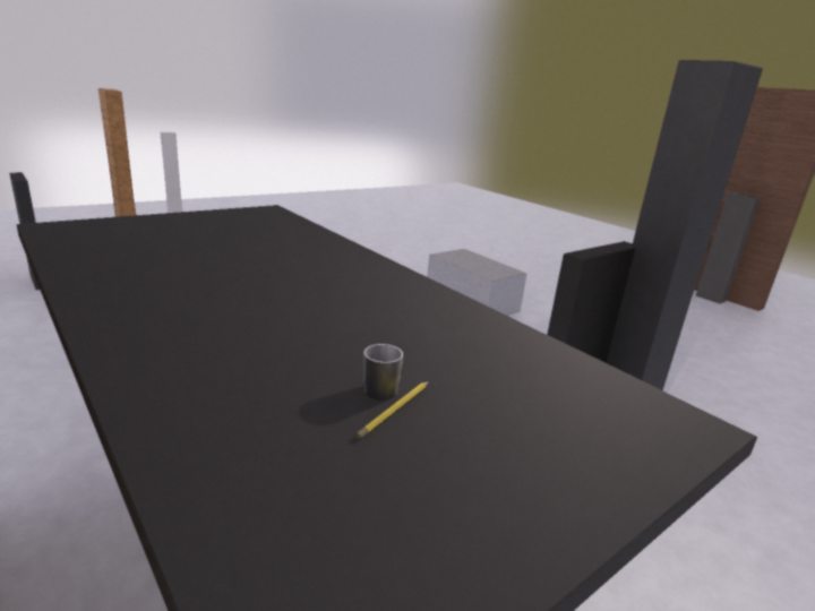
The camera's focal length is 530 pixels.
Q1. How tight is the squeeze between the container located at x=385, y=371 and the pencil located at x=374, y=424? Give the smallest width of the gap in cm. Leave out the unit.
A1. 1.2

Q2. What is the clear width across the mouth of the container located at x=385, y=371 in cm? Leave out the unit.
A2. 4.3

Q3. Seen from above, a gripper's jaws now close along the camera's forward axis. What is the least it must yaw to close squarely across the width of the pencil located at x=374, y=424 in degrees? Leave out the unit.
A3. 57

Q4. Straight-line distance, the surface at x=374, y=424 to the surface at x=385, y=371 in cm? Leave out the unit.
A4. 6.6

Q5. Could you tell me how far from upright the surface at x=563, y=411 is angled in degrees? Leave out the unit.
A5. 90

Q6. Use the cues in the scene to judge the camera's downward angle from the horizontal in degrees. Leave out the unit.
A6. 23

